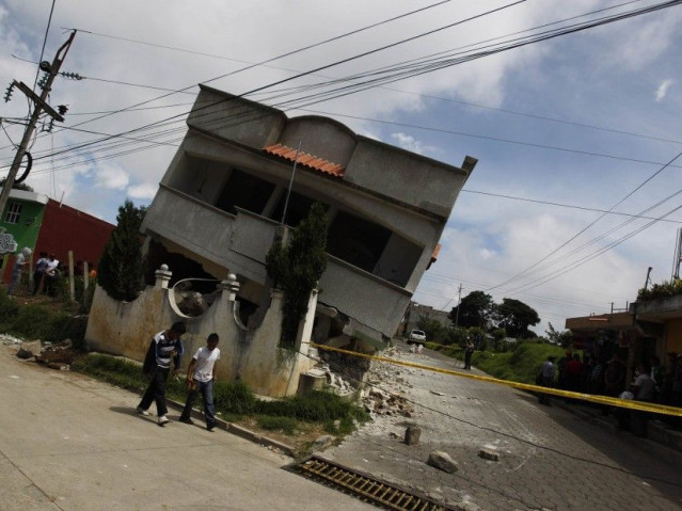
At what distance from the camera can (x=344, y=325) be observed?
11.5 metres

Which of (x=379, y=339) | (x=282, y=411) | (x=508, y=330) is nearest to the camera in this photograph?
(x=282, y=411)

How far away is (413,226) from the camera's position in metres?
11.9

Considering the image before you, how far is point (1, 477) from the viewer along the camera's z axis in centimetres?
424

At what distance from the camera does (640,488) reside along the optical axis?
25.0 ft

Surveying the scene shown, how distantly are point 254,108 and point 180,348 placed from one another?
7228mm

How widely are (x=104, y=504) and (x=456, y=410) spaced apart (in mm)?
9470

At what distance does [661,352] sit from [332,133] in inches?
406

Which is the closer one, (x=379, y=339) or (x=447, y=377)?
(x=379, y=339)

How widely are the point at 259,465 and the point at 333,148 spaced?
8.53 meters

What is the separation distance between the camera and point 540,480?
732 cm

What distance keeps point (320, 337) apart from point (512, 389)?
35.5ft

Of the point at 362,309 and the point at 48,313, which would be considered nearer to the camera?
the point at 362,309

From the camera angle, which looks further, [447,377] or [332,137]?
[447,377]

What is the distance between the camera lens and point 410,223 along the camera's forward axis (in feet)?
39.0

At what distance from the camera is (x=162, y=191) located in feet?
44.2

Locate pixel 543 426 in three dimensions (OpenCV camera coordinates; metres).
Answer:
(4.64, 3.91, 11.76)

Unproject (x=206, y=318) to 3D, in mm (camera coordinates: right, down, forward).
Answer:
(-2728, 1274, 10215)

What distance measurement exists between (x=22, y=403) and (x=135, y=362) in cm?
392

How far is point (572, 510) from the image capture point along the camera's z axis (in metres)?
6.28

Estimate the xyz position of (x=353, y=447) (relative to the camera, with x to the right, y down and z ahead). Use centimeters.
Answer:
(19, 292, 772)

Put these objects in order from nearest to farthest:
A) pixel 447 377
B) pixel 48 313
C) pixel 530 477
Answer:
pixel 530 477 → pixel 48 313 → pixel 447 377

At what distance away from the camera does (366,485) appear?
6.20 m
